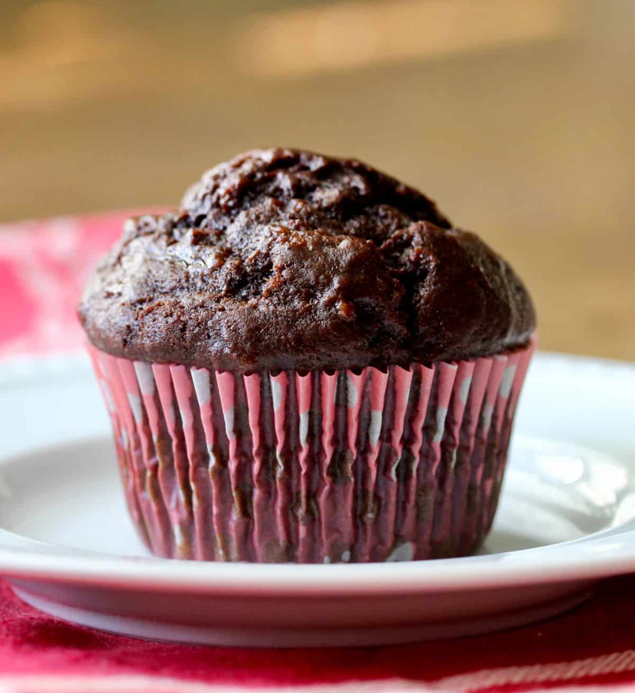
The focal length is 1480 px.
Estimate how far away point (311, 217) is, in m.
0.239
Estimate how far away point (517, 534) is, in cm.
26.6
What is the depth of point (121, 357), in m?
0.238
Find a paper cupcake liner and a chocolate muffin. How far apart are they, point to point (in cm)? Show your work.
Paper cupcake liner: pixel (311, 456), depth ≈ 23.3 cm
Chocolate muffin: pixel (307, 367), depth ≈ 22.5 cm
Offset across the image ≈ 1.4 cm
Depth offset = 23.3 - 22.5 = 0.8 cm
Distance = √(offset across the image² + depth offset²) = √(1.4² + 0.8²) = 1.6 cm
